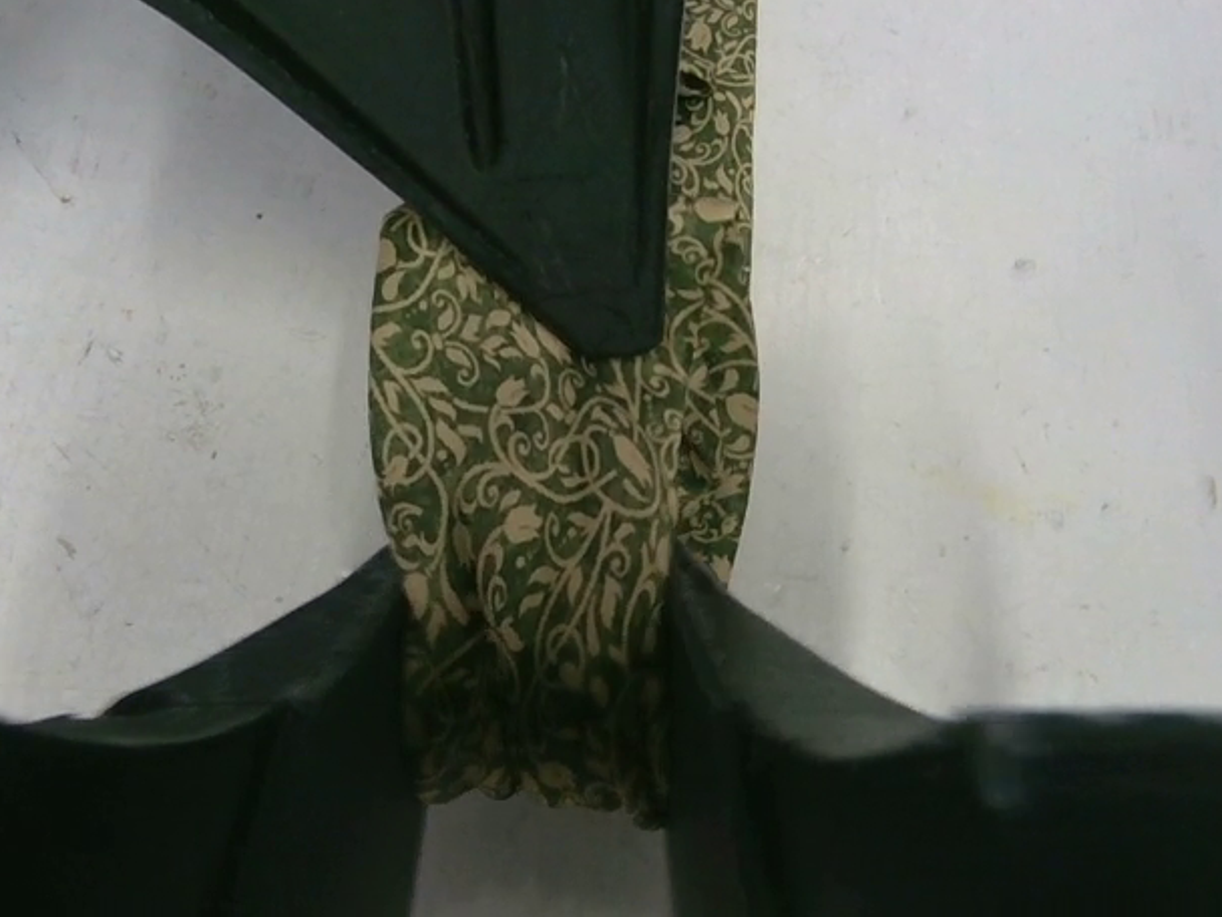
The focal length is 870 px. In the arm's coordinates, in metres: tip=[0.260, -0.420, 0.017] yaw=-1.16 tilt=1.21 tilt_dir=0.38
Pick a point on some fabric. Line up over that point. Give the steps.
Fabric: at (559, 463)
Spot straight below the gripper: (546, 543)
Error right in the picture ≈ 0.000 m
Error up in the picture ≈ 0.003 m
Picture right, in the arm's axes = (cos(yaw), sin(yaw)) = (cos(-1.16), sin(-1.16)) = (0.399, -0.917)
Picture up, in the arm's axes = (-sin(yaw), cos(yaw)) = (0.917, 0.399)
Move = error right × picture right + error up × picture up = 0.000 × (0.399, -0.917) + 0.003 × (0.917, 0.399) = (0.003, 0.001) m
Goal = tip + move = (0.260, -0.420) + (0.003, 0.001) = (0.263, -0.419) m
Distance to move = √(0.003² + 0.001²) = 0.003 m
Lined up to begin with (within 0.02 m)? 0.003 < 0.02, so yes
